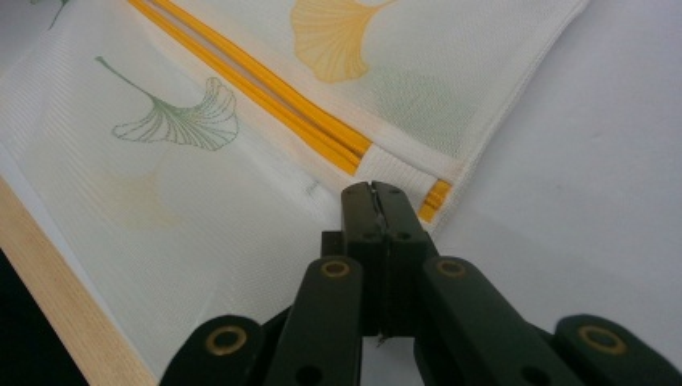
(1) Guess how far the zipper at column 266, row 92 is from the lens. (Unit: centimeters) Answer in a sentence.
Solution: The estimated depth of the zipper at column 266, row 92 from the camera is 13.8 cm.
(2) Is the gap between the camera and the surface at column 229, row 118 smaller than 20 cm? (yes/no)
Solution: Yes.
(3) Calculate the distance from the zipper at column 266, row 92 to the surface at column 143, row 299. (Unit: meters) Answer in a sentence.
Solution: The surface at column 143, row 299 lies at a distance from the zipper at column 266, row 92 of about 0.093 m.
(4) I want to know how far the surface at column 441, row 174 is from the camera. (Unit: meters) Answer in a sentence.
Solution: The surface at column 441, row 174 sits 0.100 m from the camera.
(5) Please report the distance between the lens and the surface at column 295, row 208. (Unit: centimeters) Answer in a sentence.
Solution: The surface at column 295, row 208 appears at a camera distance of 11.7 cm.
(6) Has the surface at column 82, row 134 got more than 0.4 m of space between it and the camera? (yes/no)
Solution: No.
